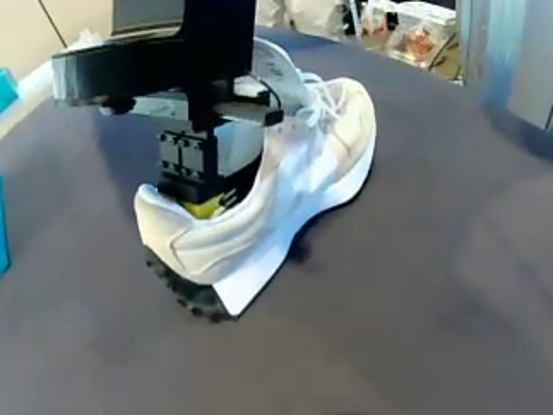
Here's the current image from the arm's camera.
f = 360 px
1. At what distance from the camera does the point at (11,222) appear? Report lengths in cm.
Somewhere near 50.2 cm.
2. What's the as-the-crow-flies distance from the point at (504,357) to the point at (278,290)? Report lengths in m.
Around 0.194 m.
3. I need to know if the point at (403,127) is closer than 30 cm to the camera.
No
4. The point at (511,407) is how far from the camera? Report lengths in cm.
About 19.1 cm.
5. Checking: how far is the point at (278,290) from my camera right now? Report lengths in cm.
Around 29.9 cm.
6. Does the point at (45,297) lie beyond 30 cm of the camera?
Yes
